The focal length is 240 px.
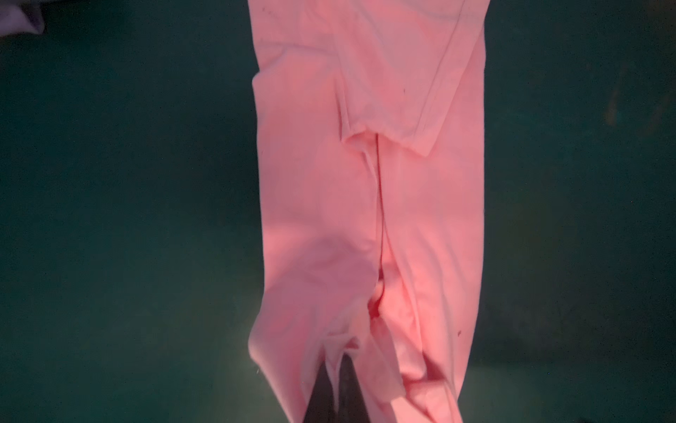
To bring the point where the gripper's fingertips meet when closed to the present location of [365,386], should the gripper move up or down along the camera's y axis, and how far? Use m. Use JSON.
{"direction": "down", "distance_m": 0.026}

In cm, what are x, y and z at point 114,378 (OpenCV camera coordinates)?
(-21.8, 14.9, 23.3)

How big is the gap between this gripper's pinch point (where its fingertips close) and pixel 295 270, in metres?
0.13

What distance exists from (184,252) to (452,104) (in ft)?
0.94

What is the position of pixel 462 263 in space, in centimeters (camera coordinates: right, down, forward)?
(12.2, 4.1, 22.8)

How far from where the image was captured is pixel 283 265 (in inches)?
8.69

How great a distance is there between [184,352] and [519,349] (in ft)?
1.10

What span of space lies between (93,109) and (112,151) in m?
0.04

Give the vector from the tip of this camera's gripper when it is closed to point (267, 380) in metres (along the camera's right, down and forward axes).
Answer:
(-0.068, 0.101, 0.142)

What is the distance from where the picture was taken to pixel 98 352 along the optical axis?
0.758ft

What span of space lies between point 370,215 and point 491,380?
0.20 meters

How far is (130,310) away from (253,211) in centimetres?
15.1

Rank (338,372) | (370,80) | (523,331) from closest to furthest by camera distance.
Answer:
(338,372) < (370,80) < (523,331)

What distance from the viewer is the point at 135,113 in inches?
8.68

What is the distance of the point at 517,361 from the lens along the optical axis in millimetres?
241

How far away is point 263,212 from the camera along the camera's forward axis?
22.5cm

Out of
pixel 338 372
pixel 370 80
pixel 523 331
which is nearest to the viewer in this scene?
pixel 338 372

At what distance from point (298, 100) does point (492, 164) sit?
19.4 cm

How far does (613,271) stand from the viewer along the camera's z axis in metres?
0.24

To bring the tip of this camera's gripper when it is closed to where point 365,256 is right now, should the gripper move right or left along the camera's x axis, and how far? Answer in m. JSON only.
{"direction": "right", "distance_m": 0.028}

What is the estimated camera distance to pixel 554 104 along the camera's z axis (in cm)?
22.8

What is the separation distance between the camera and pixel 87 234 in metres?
0.23

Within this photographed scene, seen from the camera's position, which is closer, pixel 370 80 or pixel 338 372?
pixel 338 372

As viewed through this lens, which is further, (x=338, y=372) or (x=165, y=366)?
(x=165, y=366)

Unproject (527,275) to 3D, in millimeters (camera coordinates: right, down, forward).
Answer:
(192, 55, 236)

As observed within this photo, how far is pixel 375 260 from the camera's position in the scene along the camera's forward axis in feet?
0.72

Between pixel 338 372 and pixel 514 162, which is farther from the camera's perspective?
pixel 514 162
